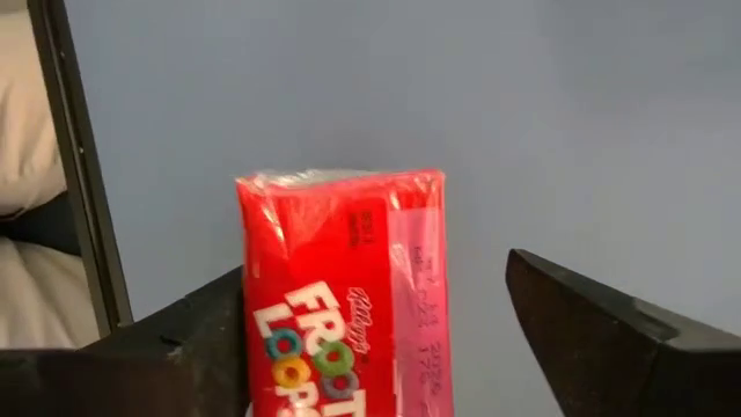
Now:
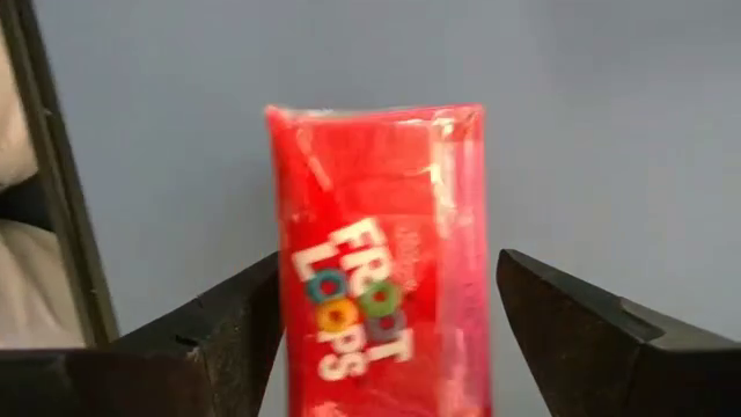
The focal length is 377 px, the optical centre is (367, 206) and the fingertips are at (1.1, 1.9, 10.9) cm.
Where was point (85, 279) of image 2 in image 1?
[113, 312]
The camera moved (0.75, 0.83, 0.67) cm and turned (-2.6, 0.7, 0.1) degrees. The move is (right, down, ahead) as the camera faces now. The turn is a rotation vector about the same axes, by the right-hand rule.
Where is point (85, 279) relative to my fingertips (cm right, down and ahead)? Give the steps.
In image 1: (113, 312)
Lens distortion: small
Without the rotation = (113, 312) rotated by (2.6, -0.7, -0.1) degrees = (109, 295)
Parallax in x = 109 - 85 = 24 px
Pixels from centre = 109 - 367 = -258 px
Depth = (focal length * move right - pixels from centre * move ahead) / parallax = (377 * 0.75 - (-258) * 0.67) / 24 = (282.75 - (-172.86)) / 24 = 455.61 / 24 = 19.0 cm
Right of the camera: about -14.4 cm
Down from the camera: about 3.8 cm
From the fingertips = (right, down, depth) - fingertips = (-14.4, 3.8, 19.0) - (1.1, 1.9, 10.9) = (-15.5, 1.9, 8.1) cm
Is that point where the fingertips would close? no
